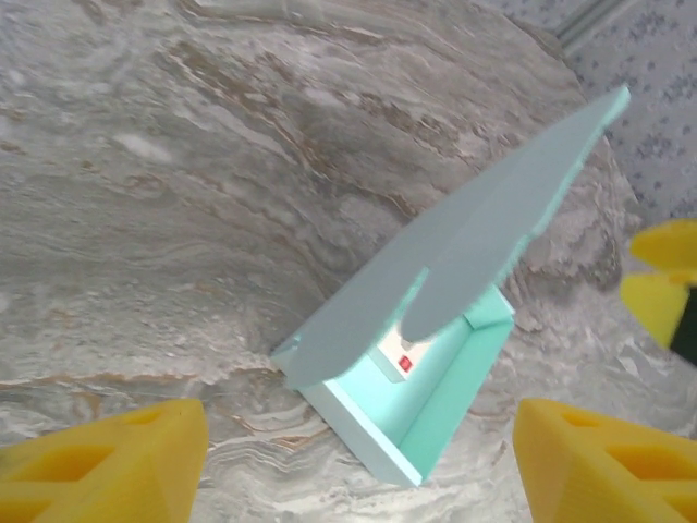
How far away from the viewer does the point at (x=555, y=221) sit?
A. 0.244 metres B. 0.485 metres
B
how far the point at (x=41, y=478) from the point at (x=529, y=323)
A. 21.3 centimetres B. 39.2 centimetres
B
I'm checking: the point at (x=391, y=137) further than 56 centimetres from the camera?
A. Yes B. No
B
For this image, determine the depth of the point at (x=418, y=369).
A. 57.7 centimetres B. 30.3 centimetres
B
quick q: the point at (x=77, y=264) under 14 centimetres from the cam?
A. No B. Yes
A
